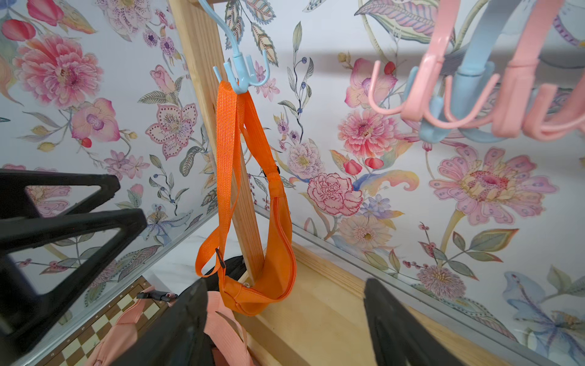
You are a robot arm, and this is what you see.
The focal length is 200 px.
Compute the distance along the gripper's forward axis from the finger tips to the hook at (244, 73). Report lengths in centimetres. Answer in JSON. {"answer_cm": 19.5}
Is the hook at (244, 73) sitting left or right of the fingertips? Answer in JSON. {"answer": "left"}
